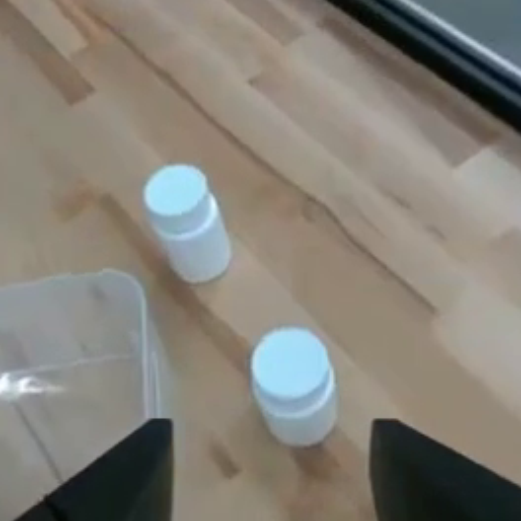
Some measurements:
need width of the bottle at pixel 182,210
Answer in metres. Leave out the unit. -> 0.039
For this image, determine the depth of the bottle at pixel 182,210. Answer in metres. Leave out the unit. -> 0.356
